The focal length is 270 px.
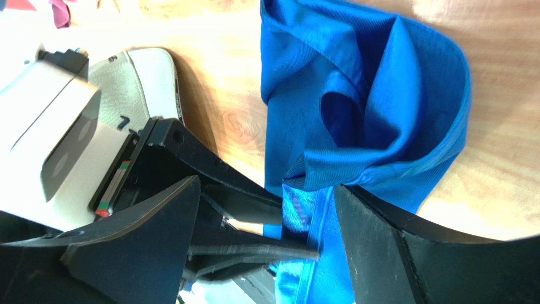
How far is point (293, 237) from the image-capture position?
17.8 cm

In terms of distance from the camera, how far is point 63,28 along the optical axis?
55.3 cm

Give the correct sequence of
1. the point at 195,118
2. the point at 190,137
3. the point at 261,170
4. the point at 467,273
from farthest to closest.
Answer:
1. the point at 195,118
2. the point at 261,170
3. the point at 190,137
4. the point at 467,273

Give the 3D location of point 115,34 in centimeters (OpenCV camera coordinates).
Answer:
(-21.3, -16.5, 38.1)

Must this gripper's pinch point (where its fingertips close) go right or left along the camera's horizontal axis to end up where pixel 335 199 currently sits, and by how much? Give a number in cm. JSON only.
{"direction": "right", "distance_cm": 3.8}

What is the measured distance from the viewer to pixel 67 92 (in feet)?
0.326

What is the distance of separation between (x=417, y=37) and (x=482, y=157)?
0.057 meters

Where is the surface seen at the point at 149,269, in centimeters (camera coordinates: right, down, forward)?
(-3.9, 3.9, 8.9)

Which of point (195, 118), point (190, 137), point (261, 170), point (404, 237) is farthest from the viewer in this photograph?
point (195, 118)

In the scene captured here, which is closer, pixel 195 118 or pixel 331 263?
pixel 331 263

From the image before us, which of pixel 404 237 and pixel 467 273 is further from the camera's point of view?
pixel 404 237

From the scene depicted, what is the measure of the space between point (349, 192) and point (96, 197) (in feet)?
0.399

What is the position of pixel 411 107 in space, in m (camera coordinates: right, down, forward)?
(0.059, -0.018, 0.110)

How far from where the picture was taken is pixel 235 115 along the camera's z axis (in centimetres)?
24.3

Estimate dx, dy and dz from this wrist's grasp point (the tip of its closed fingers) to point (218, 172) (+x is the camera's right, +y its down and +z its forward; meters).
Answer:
(-0.029, -0.004, 0.020)

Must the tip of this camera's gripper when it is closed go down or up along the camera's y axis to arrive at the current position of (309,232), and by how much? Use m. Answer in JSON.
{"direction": "down", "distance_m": 0.035}

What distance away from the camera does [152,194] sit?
0.479 ft

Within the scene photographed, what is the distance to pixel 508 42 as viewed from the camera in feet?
0.304

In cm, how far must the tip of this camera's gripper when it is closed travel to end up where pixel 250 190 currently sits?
2.9

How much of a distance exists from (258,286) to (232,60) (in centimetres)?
33.1

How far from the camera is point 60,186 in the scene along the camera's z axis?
0.407 ft

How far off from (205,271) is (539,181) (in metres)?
0.165

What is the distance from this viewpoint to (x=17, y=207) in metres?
0.113

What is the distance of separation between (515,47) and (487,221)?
0.252 feet

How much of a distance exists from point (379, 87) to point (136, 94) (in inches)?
11.25

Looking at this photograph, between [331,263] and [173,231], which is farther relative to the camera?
[331,263]

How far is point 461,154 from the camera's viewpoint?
11.9 centimetres
